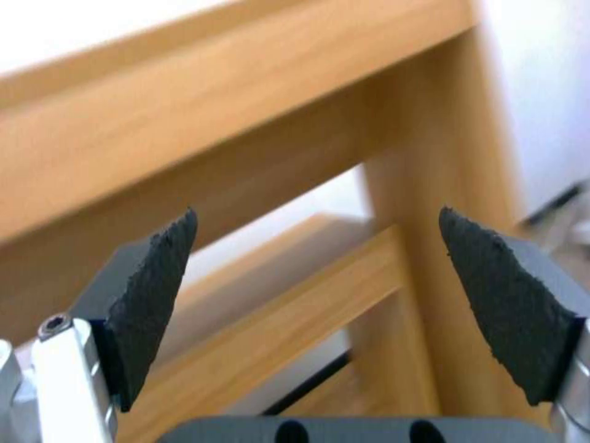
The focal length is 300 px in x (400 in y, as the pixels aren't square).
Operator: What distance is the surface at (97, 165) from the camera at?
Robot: 264mm.
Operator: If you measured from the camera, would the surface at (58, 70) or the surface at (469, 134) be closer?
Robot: The surface at (58, 70).
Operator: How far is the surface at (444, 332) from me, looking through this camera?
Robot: 577mm.
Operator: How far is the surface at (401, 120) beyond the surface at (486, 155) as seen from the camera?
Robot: 99mm.
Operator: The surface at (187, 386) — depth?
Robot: 450mm.
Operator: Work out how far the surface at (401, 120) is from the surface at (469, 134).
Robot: 122mm.
